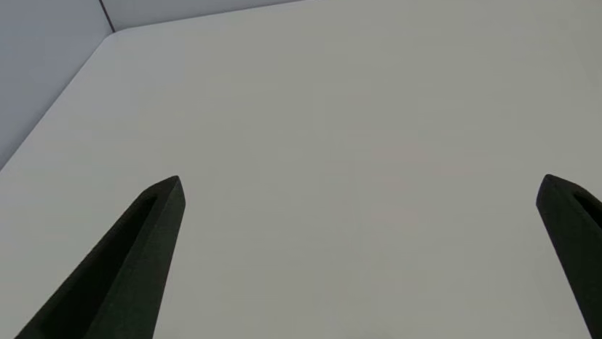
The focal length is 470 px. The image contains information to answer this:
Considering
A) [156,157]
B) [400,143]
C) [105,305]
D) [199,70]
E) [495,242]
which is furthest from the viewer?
[199,70]

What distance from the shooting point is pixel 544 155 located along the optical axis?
30.6 centimetres

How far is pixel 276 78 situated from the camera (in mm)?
471

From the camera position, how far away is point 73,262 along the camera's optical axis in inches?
12.07

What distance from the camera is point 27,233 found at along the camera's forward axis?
13.41 inches

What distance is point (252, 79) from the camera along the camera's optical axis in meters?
0.48

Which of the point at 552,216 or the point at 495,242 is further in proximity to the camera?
the point at 495,242

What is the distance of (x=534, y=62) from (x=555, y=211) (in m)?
0.35

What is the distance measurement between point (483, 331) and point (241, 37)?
0.46 metres

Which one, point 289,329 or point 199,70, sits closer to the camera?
point 289,329

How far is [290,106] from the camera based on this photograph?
42.0 cm

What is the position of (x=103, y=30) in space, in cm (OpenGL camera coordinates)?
(-25.9, 18.1, -65.3)

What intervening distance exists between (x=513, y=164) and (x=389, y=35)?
0.25m

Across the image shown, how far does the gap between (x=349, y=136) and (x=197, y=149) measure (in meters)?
0.12

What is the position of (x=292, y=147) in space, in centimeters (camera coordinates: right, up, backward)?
(-0.6, 1.6, -36.8)

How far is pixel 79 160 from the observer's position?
16.20 inches

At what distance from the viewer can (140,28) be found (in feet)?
2.19

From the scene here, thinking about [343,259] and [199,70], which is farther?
[199,70]

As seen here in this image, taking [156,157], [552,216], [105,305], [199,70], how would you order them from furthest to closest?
[199,70], [156,157], [552,216], [105,305]

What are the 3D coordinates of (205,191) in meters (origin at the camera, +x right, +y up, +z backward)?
(-0.068, -0.016, -0.343)

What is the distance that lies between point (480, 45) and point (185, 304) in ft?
1.19

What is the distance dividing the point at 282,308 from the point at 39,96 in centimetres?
39.4

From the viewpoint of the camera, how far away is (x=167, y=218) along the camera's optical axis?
11.0 centimetres
